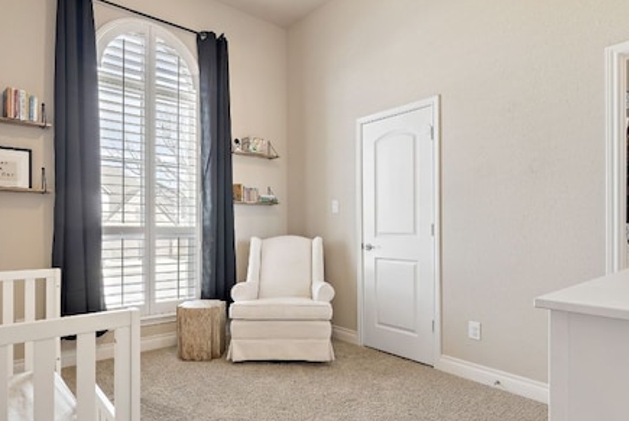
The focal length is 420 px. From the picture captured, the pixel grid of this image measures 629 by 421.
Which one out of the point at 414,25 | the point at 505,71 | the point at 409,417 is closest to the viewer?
the point at 409,417

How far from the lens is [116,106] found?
3.24 metres

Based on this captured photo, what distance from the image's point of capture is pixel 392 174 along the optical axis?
11.1 ft

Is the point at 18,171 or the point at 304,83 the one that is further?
the point at 304,83

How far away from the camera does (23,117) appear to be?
2722 mm

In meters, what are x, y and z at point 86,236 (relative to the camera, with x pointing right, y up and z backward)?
(-1.63, -0.19, -2.93)

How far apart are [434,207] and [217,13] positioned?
2.61 m

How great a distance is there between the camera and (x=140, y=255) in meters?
3.34

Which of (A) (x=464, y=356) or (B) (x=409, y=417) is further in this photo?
(A) (x=464, y=356)

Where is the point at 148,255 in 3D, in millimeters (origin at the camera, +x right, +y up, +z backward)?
(-1362, -367, -3377)

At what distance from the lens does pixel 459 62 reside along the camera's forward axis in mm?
2971

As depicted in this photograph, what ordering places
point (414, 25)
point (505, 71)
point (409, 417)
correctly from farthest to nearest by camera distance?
point (414, 25), point (505, 71), point (409, 417)

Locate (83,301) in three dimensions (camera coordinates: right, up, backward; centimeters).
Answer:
(-162, -64, -285)

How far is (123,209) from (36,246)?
0.65 m

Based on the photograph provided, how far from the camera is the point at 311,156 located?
4.13 m

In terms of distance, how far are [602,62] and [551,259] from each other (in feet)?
3.52

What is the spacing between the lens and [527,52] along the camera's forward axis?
104 inches

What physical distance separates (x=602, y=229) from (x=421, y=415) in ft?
4.47

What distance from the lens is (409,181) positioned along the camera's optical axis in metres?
3.27

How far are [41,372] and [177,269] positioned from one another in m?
2.74

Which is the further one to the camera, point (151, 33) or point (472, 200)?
point (151, 33)

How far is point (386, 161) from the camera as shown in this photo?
343 centimetres

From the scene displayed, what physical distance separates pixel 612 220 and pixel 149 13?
3.51m
